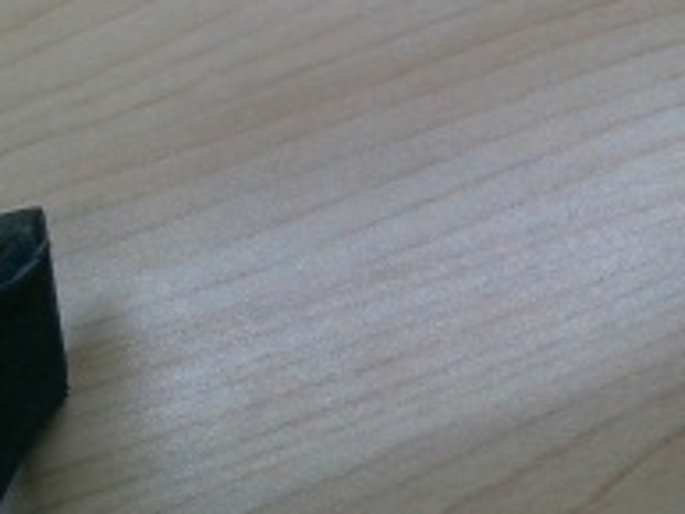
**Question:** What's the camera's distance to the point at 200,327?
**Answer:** 101 mm

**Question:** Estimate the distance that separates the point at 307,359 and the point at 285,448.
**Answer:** 11 mm

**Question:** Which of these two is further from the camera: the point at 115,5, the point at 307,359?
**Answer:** the point at 115,5

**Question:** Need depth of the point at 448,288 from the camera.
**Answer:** 102 mm

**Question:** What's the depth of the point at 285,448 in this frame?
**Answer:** 96 mm

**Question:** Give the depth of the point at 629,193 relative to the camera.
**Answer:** 107 mm

